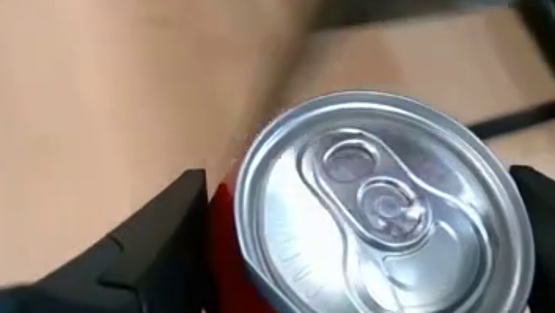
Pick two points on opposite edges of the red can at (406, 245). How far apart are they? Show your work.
Physical size ≈ 5.4 cm
Endpoints: (211, 245), (533, 245)
Size in pixels = 533 - 211 = 322 px
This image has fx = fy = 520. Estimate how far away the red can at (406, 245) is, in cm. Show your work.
Distance = focal length × physical size / size in pixels = 520 × 5.4 / 322 = 8.7 cm
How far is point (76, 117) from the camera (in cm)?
21.0
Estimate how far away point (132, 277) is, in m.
0.069
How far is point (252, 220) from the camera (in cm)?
8.2
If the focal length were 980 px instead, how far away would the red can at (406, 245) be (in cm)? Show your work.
Distance = focal length × physical size / size in pixels = 980 × 5.4 / 322 = 16.4 cm
